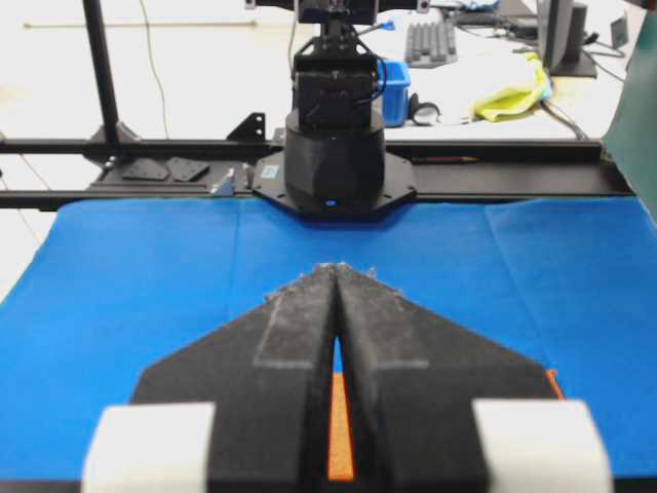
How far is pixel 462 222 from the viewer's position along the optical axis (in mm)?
731

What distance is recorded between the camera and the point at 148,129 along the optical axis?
106.7cm

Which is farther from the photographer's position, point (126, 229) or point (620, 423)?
point (126, 229)

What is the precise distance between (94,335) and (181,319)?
7.6 centimetres

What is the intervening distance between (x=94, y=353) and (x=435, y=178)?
1.464 ft

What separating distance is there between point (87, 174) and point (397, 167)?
1.340 ft

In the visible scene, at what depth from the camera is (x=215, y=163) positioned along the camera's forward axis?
2.817 feet

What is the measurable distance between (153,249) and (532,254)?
385 mm

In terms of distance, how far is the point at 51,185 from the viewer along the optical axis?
847 millimetres

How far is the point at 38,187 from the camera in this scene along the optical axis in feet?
2.77

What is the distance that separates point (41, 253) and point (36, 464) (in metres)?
0.28

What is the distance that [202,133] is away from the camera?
106.2cm

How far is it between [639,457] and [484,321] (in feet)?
0.55

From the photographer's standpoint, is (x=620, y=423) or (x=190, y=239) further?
(x=190, y=239)

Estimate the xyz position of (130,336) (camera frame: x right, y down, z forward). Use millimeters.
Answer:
(-170, 70, 585)

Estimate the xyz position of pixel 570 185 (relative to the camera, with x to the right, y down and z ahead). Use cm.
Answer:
(29.5, -8.5, 80.1)

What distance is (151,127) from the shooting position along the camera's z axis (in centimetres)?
107.3

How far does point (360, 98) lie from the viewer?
65.2cm

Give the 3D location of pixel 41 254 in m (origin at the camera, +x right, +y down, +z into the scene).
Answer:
(-0.288, -0.002, 0.679)

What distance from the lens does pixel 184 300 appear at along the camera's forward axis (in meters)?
0.61
